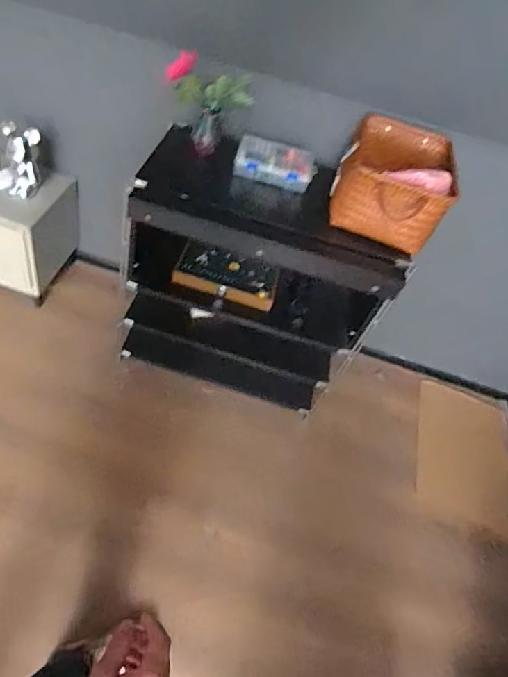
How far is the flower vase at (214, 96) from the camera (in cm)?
136.0
